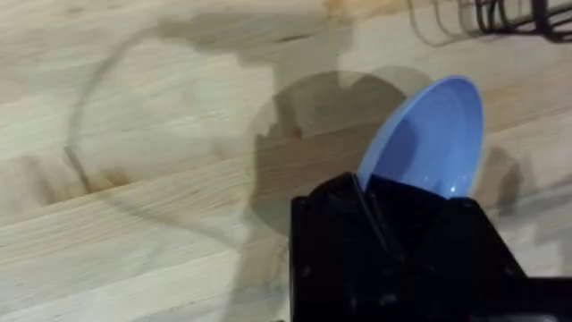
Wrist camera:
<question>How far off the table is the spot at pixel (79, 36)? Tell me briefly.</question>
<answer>The spot at pixel (79, 36) is 0.0 cm above the table.</answer>
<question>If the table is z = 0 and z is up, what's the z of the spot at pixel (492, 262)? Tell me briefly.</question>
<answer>The spot at pixel (492, 262) is 22.9 cm above the table.</answer>
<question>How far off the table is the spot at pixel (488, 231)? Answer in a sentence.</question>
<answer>Relative to the table, the height of the spot at pixel (488, 231) is 21.6 cm.</answer>
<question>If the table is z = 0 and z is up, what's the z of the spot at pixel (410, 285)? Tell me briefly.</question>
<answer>The spot at pixel (410, 285) is 23.4 cm above the table.</answer>
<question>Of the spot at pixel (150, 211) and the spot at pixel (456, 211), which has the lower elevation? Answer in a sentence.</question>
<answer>Of the spot at pixel (150, 211) and the spot at pixel (456, 211), the spot at pixel (150, 211) is lower.</answer>
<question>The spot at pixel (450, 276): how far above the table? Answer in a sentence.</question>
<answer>Relative to the table, the height of the spot at pixel (450, 276) is 23.2 cm.</answer>
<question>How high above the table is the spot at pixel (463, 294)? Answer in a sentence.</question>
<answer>Relative to the table, the height of the spot at pixel (463, 294) is 23.9 cm.</answer>
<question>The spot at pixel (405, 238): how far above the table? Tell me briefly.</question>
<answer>The spot at pixel (405, 238) is 21.1 cm above the table.</answer>
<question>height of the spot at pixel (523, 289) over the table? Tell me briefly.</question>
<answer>The spot at pixel (523, 289) is 24.0 cm above the table.</answer>
